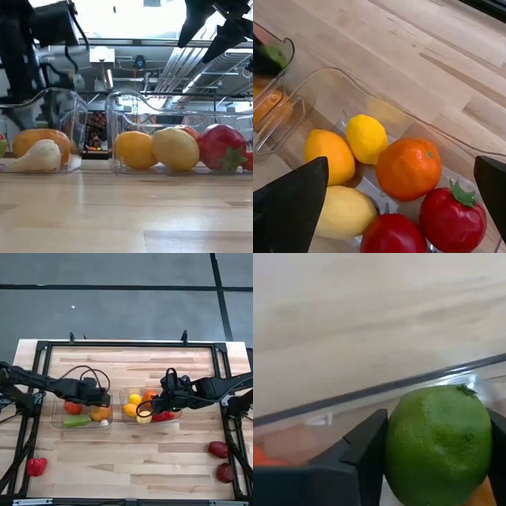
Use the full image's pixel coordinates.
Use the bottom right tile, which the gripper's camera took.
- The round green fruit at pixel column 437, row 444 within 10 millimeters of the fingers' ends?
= no
